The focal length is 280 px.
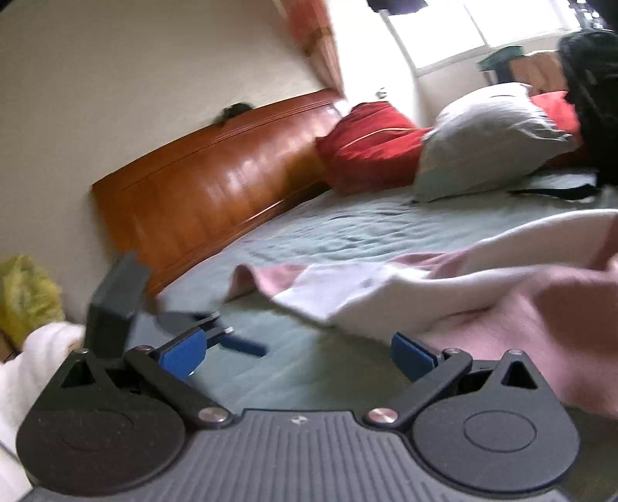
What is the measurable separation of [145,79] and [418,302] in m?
1.50

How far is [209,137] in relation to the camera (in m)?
1.21

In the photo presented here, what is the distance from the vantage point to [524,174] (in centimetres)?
45.7

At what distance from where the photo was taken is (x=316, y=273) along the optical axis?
1.708 ft

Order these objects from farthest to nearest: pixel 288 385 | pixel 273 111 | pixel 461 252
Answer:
pixel 273 111 → pixel 288 385 → pixel 461 252

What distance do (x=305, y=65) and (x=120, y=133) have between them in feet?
3.87

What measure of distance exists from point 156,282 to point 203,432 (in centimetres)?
118.4

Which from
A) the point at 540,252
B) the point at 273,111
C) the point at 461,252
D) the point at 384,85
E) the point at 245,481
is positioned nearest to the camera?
the point at 245,481

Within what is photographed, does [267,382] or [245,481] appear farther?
[267,382]

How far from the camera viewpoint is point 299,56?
1465mm

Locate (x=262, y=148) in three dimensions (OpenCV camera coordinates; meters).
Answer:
(-0.183, -0.576, 1.327)

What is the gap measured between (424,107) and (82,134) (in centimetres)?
260.8

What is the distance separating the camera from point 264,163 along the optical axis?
133.2 cm

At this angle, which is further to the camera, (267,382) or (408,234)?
(408,234)

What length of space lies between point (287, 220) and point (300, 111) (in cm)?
74.2

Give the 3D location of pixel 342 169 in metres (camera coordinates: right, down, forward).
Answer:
(0.168, -0.374, 1.072)

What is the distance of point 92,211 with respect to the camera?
38.91 inches

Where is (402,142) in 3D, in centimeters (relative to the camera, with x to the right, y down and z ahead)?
(38.5, -45.7, 95.3)

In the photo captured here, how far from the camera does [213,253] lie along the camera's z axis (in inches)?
47.73

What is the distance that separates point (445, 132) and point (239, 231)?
940 millimetres

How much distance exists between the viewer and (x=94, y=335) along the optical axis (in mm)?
152

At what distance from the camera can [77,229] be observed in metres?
0.96

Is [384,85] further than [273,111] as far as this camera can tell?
Yes
